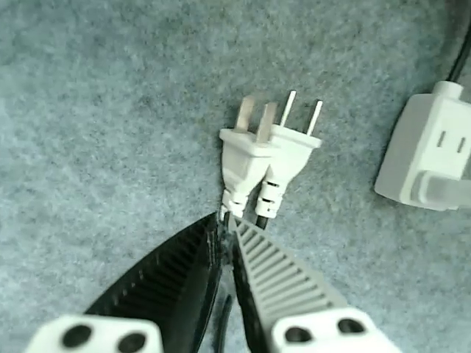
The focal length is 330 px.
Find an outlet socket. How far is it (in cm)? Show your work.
Location: (427, 157)
Edge pixels: (412, 205), (446, 82)
Apparent size = √((446 − 412)² + (205 − 82)²) = 128 px
Real size ≈ 5.5 cm
Distance from the camera = focal length × real size ÷ apparent size = 330 × 5.5 ÷ 128 = 14.2 cm
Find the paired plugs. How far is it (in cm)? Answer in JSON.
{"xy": [257, 151], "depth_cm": 12.7}
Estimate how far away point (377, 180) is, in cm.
15.7
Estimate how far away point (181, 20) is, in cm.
12.5
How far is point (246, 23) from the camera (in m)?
0.13
